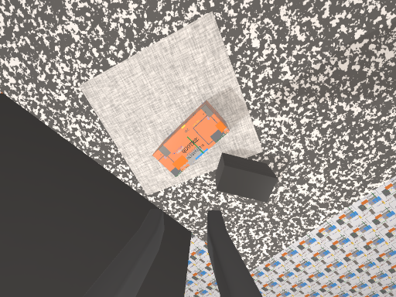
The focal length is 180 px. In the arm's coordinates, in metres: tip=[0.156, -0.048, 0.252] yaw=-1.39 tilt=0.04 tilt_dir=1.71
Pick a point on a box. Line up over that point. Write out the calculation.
Box: pixel (191, 138)
Where the gripper would land: (198, 145)
Gap right in the image ≈ -0.010 m
Gap up in the image ≈ 0.011 m
Image right, in the arm's axes = (cos(yaw), sin(yaw)) = (cos(-1.39), sin(-1.39)) = (0.180, -0.984)
Image up, in the arm's axes = (-sin(yaw), cos(yaw)) = (0.984, 0.180)
Move = gap right × image right + gap up × image up = -0.010 × (0.180, -0.984) + 0.011 × (0.984, 0.180) = (0.009, 0.012) m
New position = tip + move = (0.156, -0.048) + (0.009, 0.012) = (0.165, -0.036) m
Distance to move = √(0.009² + 0.012²) = 0.015 m
Already lined up (within 0.02 m)? 0.015 < 0.02, so yes
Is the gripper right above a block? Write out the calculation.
Block: pixel (244, 178)
Where the gripper would land: (198, 145)
Gap right in the image ≈ 0.085 m
Gap up in the image ≈ -0.067 m
Image right, in the arm's axes = (cos(yaw), sin(yaw)) = (cos(-1.39), sin(-1.39)) = (0.180, -0.984)
Image up, in the arm's axes = (-sin(yaw), cos(yaw)) = (0.984, 0.180)
Move = gap right × image right + gap up × image up = 0.085 × (0.180, -0.984) + (-0.067) × (0.984, 0.180) = (-0.051, -0.096) m
New position = tip + move = (0.156, -0.048) + (-0.051, -0.096) = (0.105, -0.144) m
Distance to move = √((-0.051)² + (-0.096)²) = 0.109 m
Lined up (within 0.02 m)? 0.109 ≥ 0.02, so no
